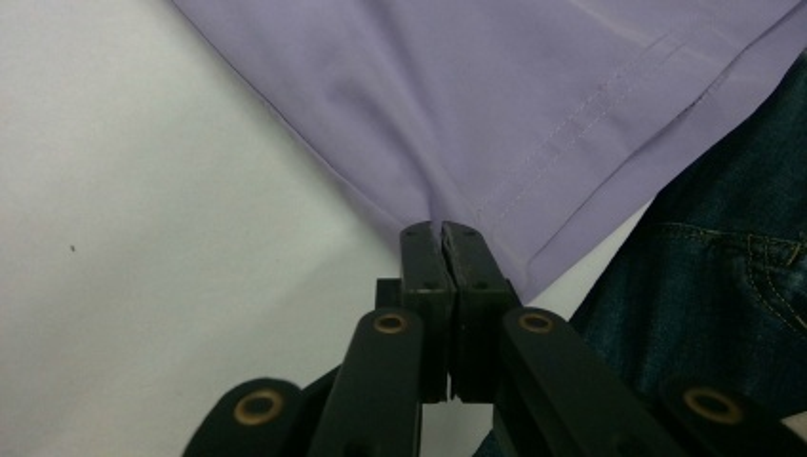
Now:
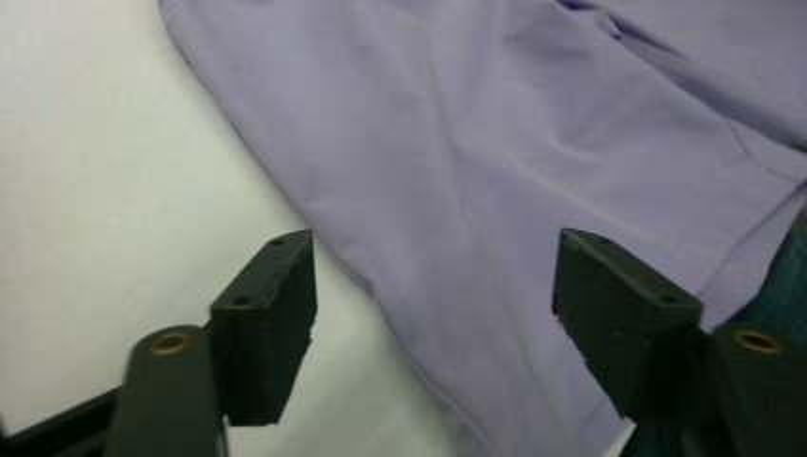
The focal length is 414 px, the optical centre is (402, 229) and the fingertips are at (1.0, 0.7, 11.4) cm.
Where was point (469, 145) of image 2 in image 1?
out of view
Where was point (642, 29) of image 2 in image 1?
out of view
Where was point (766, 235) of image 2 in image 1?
[783, 36]
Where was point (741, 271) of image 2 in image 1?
[745, 82]
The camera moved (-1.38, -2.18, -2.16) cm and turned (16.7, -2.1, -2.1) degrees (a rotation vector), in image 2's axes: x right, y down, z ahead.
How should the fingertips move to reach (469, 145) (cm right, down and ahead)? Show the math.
Same point in image 1: out of view, so can't triangulate
Estimated depth ≈ 19.7 cm
Right of the camera = (x - centre x) * depth / focal length = (469 - 402) * 19.7 / 414 = 3.2 cm
Down from the camera = (y - centre y) * depth / focal length = (145 - 229) * 19.7 / 414 = -4.0 cm
Offset = (right, down, depth) - fingertips = (3.2, -4.0, 19.7) - (1.0, 0.7, 11.4) = (2.2, -4.7, 8.3) cm
Is that point where the fingertips would close? no
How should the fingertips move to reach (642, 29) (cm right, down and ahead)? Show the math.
Same point in image 1: out of view, so can't triangulate
Estimated depth ≈ 23.7 cm
Right of the camera ≈ 13.9 cm
Down from the camera ≈ -11.6 cm
Offset = (right, down, depth) - fingertips = (13.9, -11.6, 23.7) - (1.0, 0.7, 11.4) = (12.9, -12.3, 12.3) cm
Is that point where the fingertips would close? no
